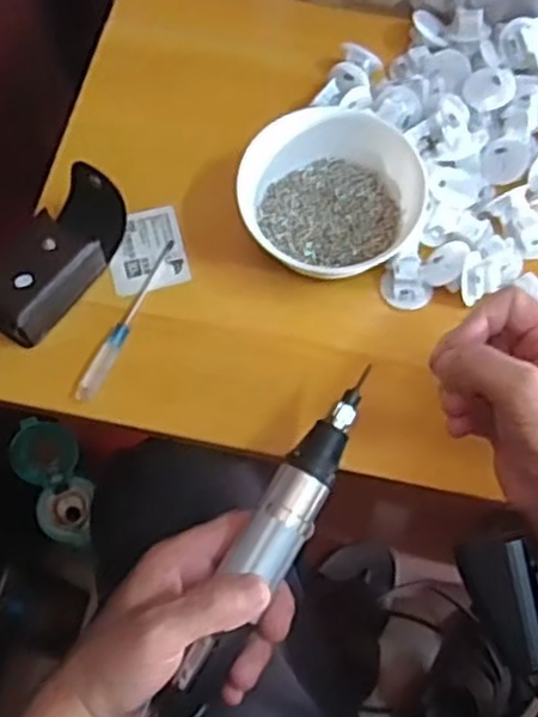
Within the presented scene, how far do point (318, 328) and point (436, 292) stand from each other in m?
0.080

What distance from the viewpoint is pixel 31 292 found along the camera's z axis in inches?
20.32

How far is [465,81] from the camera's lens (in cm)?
57.6

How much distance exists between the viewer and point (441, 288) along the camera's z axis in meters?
0.541

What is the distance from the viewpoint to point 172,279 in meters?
0.550

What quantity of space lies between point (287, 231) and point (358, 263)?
0.050 m

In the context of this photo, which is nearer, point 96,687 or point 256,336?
point 96,687

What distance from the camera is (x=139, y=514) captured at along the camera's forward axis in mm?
532

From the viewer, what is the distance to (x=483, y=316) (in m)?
0.456

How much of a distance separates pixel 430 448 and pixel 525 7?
326 millimetres

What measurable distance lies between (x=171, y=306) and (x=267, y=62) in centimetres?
23.4

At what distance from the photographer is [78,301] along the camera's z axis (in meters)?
0.542

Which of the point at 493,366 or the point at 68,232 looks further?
the point at 68,232

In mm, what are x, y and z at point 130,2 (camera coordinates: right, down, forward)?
(-100, -258, 638)

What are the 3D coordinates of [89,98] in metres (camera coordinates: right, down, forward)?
(-0.126, -0.182, 0.611)

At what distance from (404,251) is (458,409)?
0.416 feet

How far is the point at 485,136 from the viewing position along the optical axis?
0.578 m

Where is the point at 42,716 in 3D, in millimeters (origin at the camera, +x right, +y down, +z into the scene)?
(-111, 177, 406)

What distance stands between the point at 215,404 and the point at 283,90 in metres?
0.272

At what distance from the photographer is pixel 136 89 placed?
0.626m
